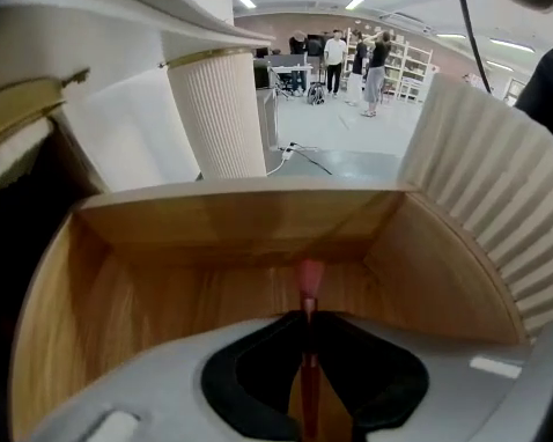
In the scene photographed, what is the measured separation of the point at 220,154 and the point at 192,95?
24.5 centimetres

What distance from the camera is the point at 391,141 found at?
87.54 inches

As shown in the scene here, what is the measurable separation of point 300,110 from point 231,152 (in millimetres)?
3168

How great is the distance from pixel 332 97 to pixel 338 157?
3.435 m

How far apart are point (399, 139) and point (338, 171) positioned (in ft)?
7.004

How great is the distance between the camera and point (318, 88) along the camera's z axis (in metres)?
3.173

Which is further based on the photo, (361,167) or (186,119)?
(361,167)

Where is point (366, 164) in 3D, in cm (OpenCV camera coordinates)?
(67.9, -44.6, 120.3)

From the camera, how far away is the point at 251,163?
31.03 inches

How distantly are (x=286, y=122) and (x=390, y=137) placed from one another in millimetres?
1772

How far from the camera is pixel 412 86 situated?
350.3cm

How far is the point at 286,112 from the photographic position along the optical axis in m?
3.106

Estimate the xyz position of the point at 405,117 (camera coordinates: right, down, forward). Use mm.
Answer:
(2728, -2363, 2886)

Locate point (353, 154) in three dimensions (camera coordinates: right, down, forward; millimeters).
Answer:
(619, -563, 1305)

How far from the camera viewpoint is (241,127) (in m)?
0.656

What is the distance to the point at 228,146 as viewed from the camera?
0.679 m

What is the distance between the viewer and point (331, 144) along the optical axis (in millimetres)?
2245

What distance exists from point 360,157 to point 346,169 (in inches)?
9.04

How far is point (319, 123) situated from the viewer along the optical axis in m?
2.704
